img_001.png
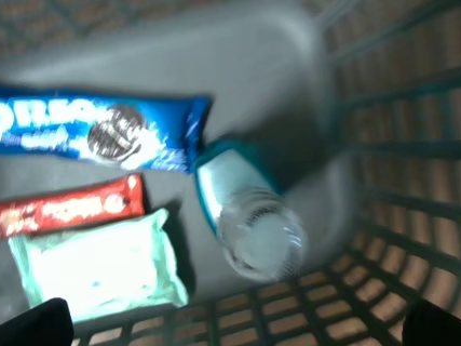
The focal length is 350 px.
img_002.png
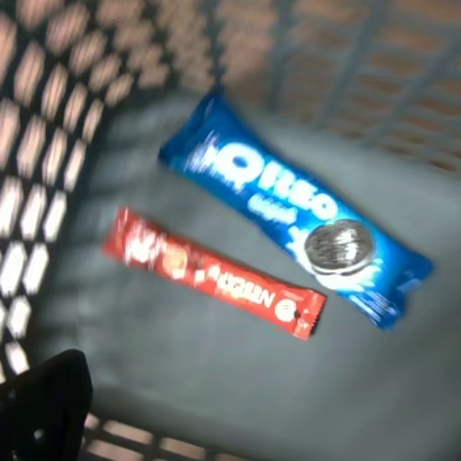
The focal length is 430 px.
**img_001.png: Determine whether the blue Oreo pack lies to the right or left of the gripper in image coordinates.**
left

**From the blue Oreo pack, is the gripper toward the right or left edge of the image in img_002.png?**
left

